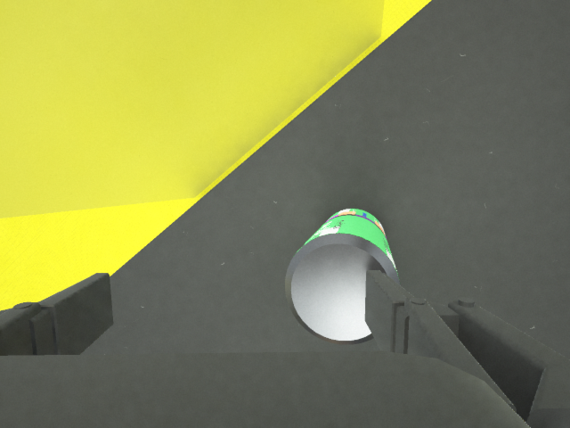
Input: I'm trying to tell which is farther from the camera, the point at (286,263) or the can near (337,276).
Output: the point at (286,263)
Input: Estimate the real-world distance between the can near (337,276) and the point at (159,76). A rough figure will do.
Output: about 20 in
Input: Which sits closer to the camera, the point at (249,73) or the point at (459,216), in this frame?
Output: the point at (459,216)
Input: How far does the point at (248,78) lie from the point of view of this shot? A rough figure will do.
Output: about 28 in
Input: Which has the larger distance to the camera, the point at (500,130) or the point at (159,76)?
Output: the point at (159,76)
